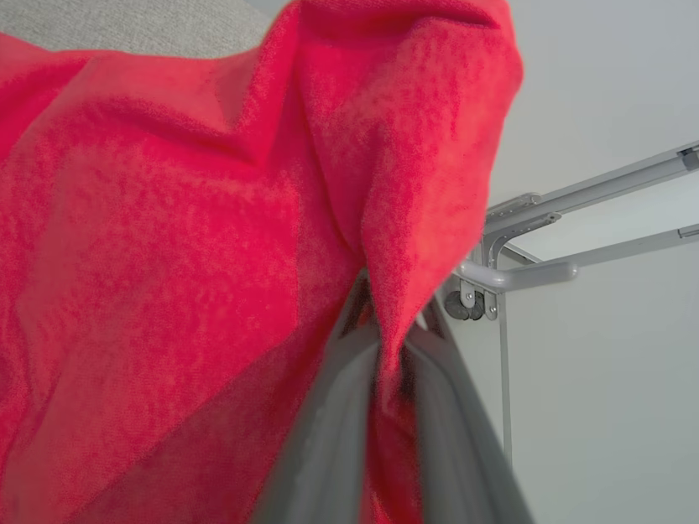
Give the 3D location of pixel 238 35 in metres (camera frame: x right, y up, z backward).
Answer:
(-0.069, 0.142, -0.260)

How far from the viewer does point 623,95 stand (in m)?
0.584

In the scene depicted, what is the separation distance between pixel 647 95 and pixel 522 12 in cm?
26.7

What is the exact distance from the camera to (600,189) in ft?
2.316

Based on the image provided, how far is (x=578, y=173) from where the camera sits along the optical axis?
726mm

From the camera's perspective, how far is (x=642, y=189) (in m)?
0.673

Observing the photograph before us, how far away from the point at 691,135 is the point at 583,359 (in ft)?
1.401

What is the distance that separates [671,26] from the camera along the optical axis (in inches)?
18.72

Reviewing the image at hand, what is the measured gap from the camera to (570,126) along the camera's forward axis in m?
0.654

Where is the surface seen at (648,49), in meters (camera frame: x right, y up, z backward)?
(0.410, 0.295, -0.508)

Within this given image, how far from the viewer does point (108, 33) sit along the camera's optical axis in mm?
200

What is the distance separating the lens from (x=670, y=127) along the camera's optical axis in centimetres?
62.5

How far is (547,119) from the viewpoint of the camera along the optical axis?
0.647m

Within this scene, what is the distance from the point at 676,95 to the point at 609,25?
191mm

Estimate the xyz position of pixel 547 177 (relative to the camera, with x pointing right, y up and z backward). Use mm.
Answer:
(384, 166, -757)
